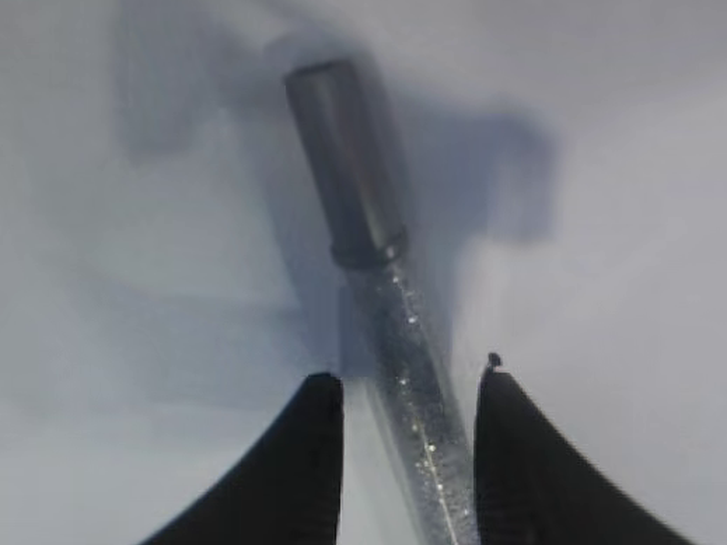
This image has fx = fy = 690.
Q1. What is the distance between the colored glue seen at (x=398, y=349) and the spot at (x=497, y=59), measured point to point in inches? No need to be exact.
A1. 2

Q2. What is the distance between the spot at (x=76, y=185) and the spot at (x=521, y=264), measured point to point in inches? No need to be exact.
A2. 3

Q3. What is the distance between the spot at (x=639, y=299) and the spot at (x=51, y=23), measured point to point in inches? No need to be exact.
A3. 5

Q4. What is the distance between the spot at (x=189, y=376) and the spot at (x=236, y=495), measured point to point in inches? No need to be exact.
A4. 2

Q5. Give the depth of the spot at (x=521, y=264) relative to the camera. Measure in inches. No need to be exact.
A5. 5

